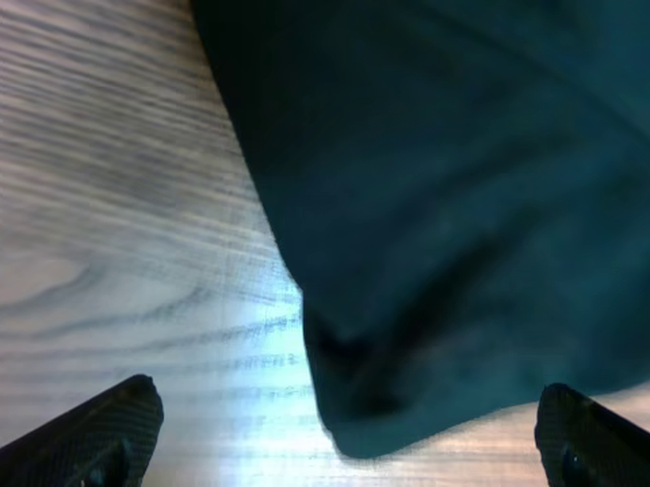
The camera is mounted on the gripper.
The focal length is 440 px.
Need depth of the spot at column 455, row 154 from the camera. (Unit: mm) 121 millimeters
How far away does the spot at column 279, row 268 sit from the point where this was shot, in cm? 13.4 centimeters
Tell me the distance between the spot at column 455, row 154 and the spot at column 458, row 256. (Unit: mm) 32 millimeters
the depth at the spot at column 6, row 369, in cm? 14.5 centimeters
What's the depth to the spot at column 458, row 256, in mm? 134 millimeters
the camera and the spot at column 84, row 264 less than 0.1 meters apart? No
